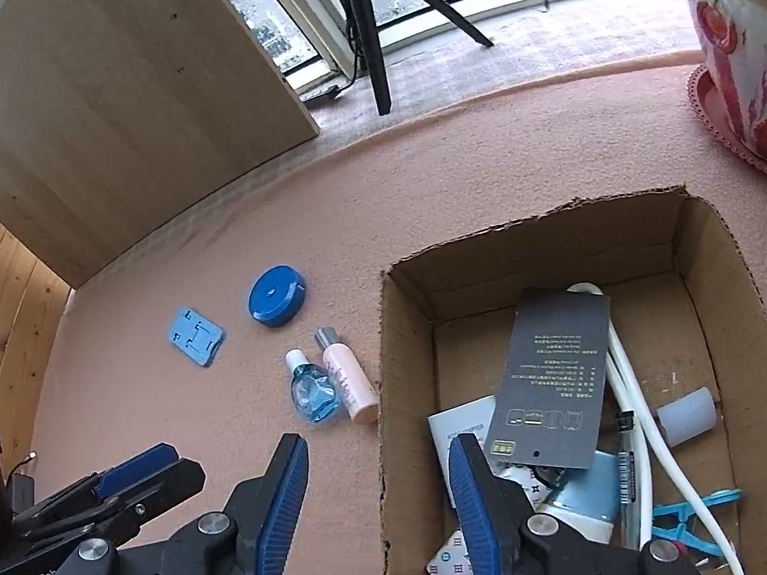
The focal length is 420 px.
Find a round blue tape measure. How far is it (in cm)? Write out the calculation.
Position in the image: (277, 296)
Edges: (255, 320), (298, 273)
Size in pixels = √((298 - 255)² + (320 - 273)²) = 64 px
Physical size ≈ 4.9 cm
Depth = focal length × physical size / size in pixels = 420 × 4.9 / 64 = 32.2 cm
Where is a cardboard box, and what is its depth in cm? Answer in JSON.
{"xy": [406, 409], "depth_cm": 19.3}
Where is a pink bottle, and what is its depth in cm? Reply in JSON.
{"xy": [350, 377], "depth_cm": 24.6}
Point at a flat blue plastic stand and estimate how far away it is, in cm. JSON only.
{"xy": [196, 337], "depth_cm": 35.6}
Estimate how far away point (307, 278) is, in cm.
32.4
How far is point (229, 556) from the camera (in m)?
0.069
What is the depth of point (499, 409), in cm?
18.1
